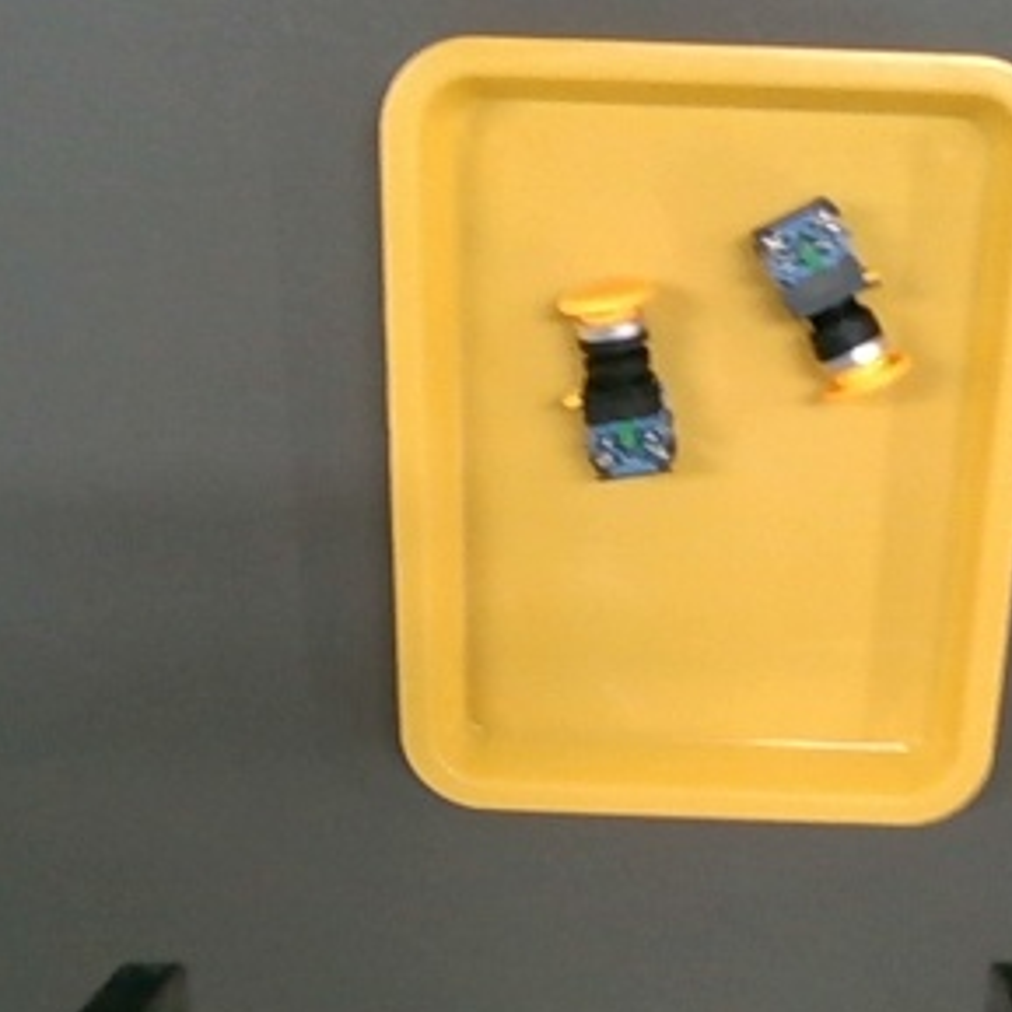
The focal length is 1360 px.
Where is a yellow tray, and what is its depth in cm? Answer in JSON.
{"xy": [758, 632], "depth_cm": 62.5}
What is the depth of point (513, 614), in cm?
62.5
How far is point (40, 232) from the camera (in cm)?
57.7
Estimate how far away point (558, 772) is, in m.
0.63
